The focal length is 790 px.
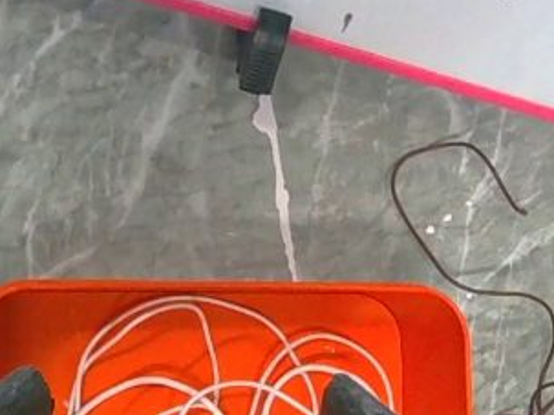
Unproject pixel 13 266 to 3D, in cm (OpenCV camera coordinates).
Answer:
(-10.4, 2.3, 30.4)

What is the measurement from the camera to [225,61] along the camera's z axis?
0.35 metres

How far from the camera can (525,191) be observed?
0.39m

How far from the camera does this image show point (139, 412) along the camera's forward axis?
0.31 meters

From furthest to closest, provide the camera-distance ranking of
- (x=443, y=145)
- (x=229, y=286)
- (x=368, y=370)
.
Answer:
(x=443, y=145), (x=368, y=370), (x=229, y=286)

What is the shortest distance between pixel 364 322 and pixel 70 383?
129 mm

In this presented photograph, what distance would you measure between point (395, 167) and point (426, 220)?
1.12 inches

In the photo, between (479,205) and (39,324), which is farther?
(479,205)

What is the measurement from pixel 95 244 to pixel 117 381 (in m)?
0.06

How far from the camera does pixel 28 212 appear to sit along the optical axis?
309 millimetres

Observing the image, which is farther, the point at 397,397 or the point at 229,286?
the point at 397,397

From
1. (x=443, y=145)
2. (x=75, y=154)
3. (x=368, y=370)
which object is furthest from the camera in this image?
(x=443, y=145)

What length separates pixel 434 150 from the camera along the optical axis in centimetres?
37.6

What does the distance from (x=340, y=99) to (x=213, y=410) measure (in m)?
0.15

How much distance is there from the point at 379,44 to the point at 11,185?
0.515 feet

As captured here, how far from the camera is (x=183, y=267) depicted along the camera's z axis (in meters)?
0.33

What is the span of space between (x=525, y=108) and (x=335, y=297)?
0.12 m

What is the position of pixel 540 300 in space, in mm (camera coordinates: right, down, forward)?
(124, 45, 380)

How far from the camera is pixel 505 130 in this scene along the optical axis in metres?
0.39

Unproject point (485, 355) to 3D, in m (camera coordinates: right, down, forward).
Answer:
(0.096, 0.069, 0.367)

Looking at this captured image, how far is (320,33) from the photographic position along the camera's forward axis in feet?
1.06

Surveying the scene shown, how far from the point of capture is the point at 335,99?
1.191ft

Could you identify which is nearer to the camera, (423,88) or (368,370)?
(368,370)
